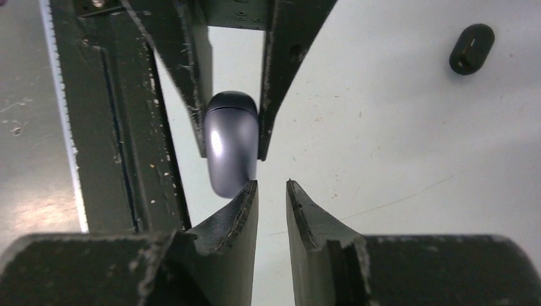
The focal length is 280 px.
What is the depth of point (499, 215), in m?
0.34
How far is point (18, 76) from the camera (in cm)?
36.2
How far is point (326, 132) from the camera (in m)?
0.35
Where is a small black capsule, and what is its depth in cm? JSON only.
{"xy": [476, 39], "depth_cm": 33.3}
